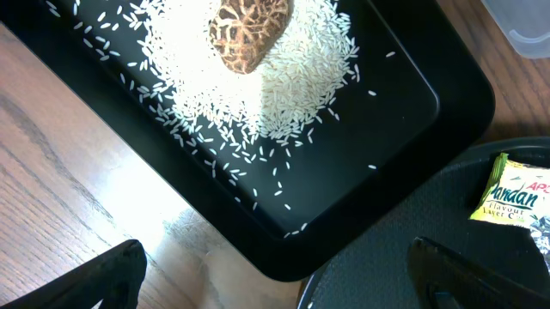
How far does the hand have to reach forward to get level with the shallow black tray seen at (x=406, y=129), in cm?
12.8 cm
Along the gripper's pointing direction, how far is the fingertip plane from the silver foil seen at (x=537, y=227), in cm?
10.6 cm
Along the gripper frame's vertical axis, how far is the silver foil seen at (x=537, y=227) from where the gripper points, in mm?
80 mm down
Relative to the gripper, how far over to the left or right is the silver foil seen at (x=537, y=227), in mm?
213 mm right
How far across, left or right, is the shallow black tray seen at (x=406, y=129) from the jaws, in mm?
99 mm right
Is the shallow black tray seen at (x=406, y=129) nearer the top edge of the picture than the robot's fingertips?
yes
